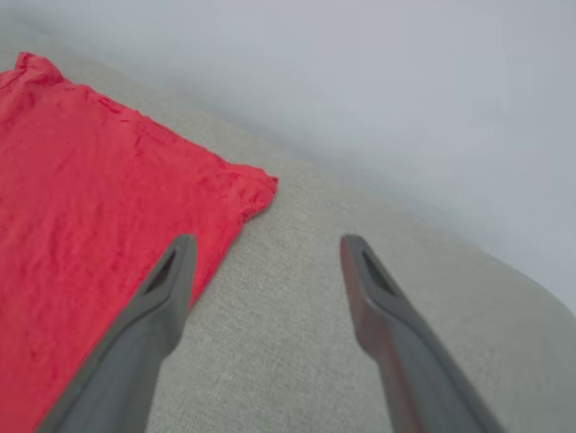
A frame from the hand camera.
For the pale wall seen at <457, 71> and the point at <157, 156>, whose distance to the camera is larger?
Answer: the pale wall seen at <457, 71>
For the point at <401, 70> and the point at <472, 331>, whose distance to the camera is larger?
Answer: the point at <401, 70>
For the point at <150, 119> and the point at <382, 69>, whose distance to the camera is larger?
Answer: the point at <382, 69>
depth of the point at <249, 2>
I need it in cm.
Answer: 49.5cm
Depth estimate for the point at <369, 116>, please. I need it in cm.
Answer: 54.1cm
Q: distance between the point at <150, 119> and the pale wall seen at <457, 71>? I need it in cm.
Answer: 37.1cm
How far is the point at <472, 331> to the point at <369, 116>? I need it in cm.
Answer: 32.2cm
